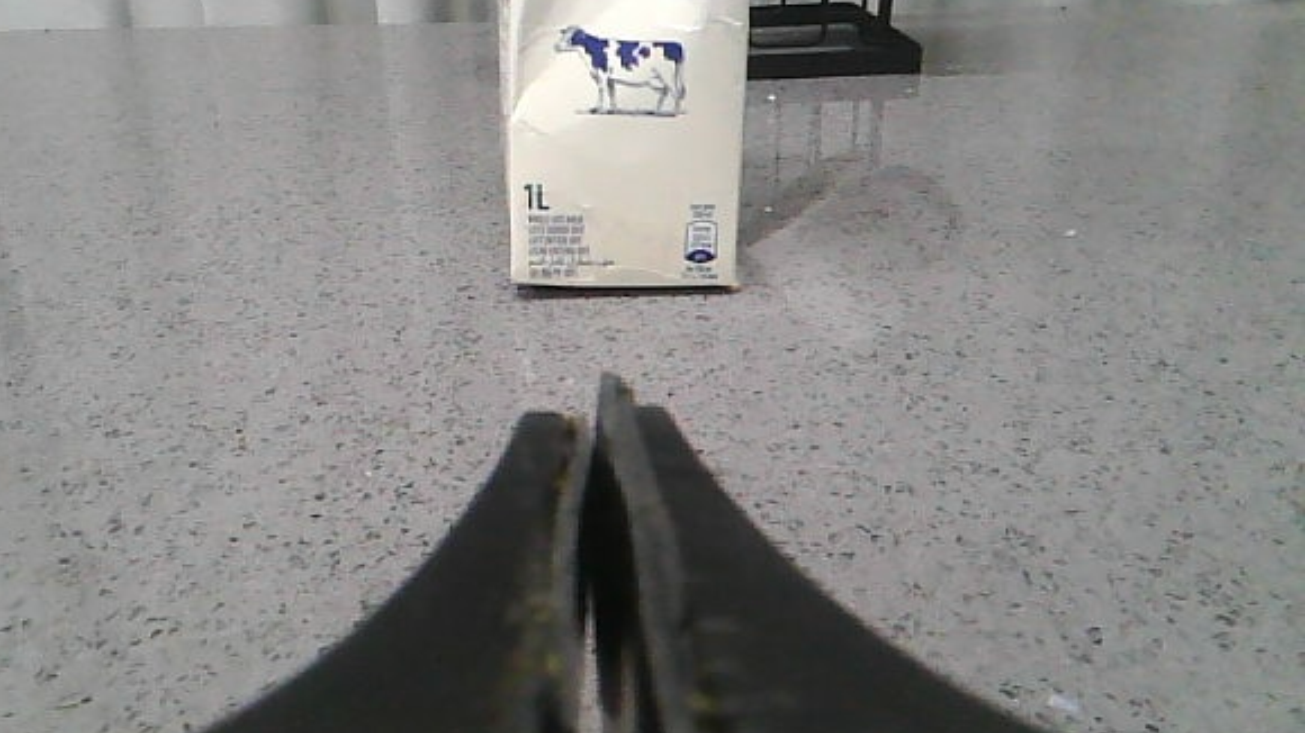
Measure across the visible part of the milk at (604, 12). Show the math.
True size ≈ 7.1 cm
Edges: (502, 12), (748, 12)
Size in pixels = 748 - 502 = 246 px
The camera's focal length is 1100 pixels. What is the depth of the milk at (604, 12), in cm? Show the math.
Depth = focal length * true size / size in pixels = 1100 * 7.1 / 246 = 31.7 cm
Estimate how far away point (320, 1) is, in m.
0.76
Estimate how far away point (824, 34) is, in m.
0.68
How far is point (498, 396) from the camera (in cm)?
30.2
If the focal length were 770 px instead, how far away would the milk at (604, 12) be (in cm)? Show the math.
Depth = focal length * true size / size in pixels = 770 * 7.1 / 246 = 22.2 cm
